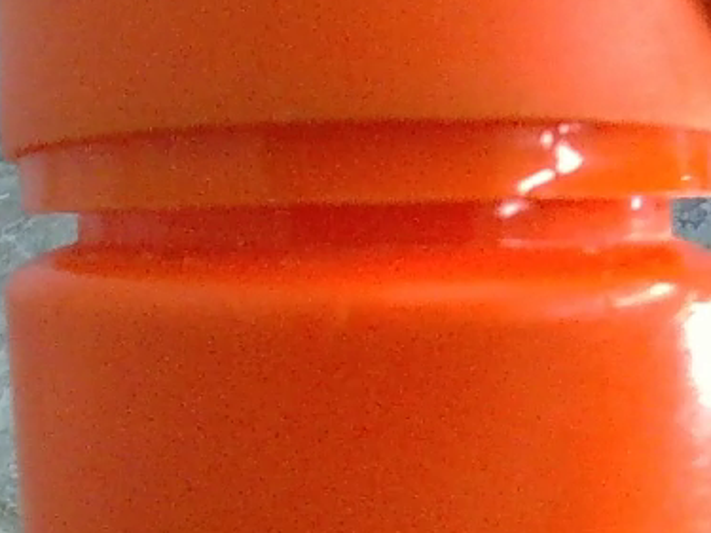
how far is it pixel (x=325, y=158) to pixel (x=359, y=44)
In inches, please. 0.3 in
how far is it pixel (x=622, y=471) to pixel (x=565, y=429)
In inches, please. 0.2 in
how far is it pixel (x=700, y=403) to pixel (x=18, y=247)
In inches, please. 23.4 in
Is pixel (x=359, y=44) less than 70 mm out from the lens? Yes
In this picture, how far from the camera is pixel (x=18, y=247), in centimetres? 57.1 cm
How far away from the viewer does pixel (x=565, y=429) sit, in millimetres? 45 mm
